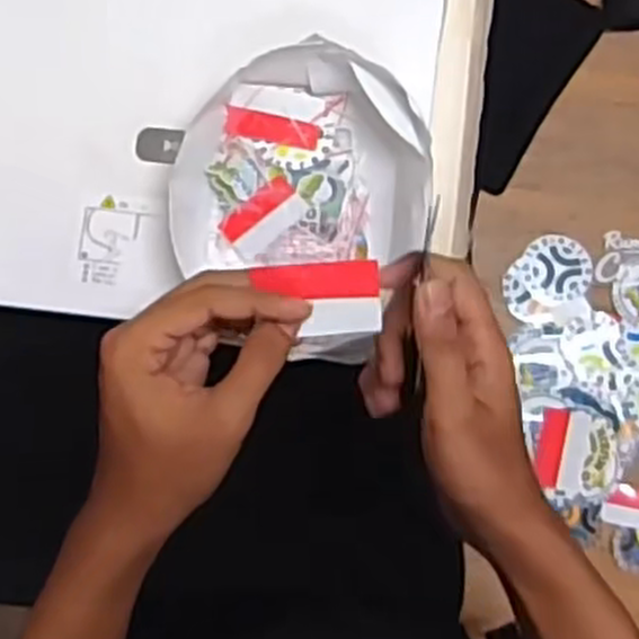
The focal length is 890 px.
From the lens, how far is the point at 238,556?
22.67 inches

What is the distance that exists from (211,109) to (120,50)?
0.292 ft

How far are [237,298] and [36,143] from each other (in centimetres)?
26.4

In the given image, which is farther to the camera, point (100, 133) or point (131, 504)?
point (100, 133)

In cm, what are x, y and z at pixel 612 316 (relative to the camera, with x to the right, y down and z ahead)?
(24.3, -0.4, 76.3)

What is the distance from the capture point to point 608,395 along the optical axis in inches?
29.88

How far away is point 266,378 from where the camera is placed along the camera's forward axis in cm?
41.6

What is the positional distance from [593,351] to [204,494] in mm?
448

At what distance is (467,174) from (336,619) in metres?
0.30

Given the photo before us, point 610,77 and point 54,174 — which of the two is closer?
point 54,174

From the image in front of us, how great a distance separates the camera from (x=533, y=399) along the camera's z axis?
2.505 feet

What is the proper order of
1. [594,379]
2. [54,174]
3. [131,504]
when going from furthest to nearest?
[594,379] → [54,174] → [131,504]

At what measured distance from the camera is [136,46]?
1.993 ft

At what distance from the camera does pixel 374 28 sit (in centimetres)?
60.2

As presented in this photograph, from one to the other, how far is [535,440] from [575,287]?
0.13m

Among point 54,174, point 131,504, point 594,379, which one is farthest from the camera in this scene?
point 594,379

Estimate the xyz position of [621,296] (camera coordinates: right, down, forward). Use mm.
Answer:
(252, -20, 769)

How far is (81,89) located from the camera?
601 millimetres

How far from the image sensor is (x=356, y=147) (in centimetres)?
59.3

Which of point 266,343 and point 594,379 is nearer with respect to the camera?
point 266,343

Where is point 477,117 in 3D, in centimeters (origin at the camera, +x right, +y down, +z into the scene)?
(10.9, -14.1, 61.9)

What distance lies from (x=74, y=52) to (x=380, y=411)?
0.33m

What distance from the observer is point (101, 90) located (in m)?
0.60
